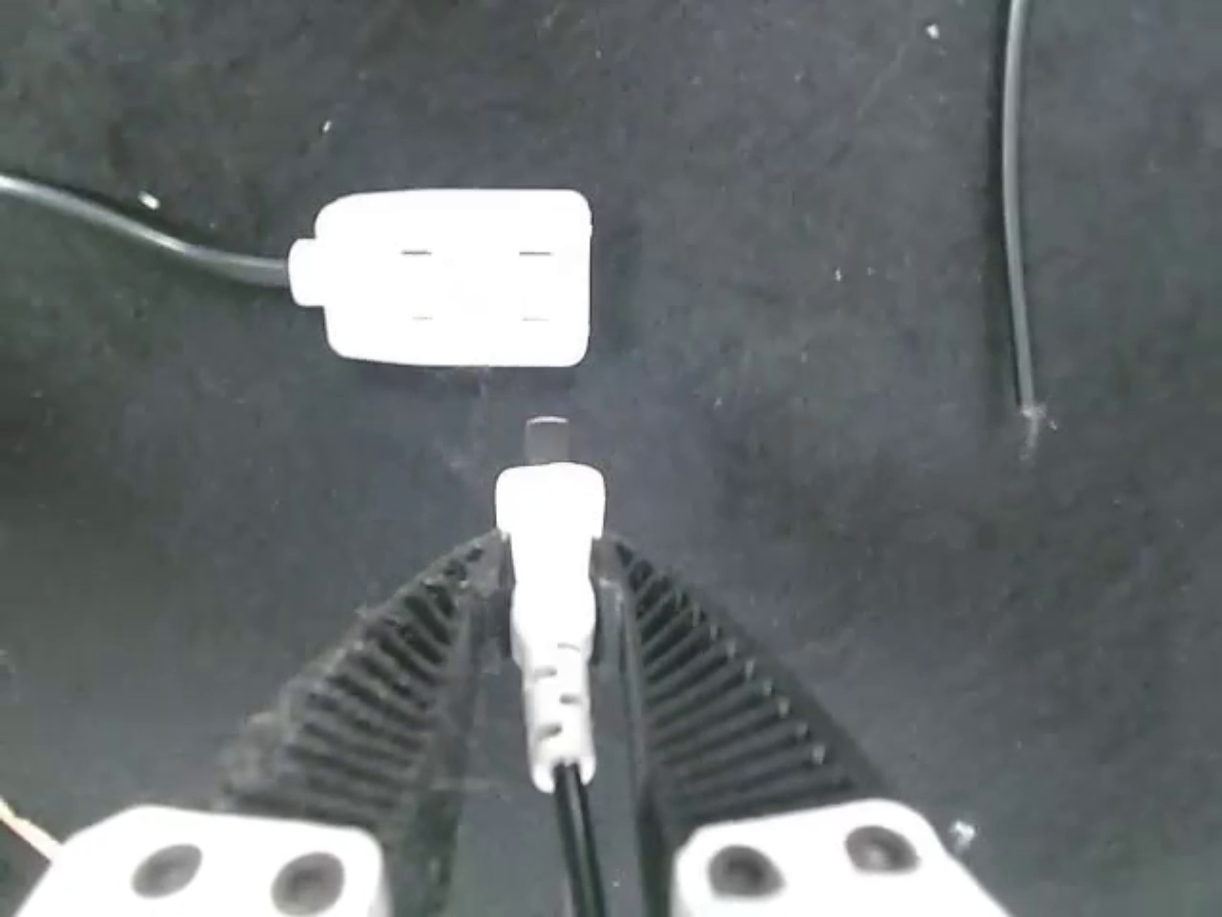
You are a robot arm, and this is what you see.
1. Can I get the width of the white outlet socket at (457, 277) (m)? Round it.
0.03
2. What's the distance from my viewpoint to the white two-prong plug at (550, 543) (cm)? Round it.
13
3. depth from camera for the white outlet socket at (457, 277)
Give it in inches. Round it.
6
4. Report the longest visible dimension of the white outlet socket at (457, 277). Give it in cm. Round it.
6
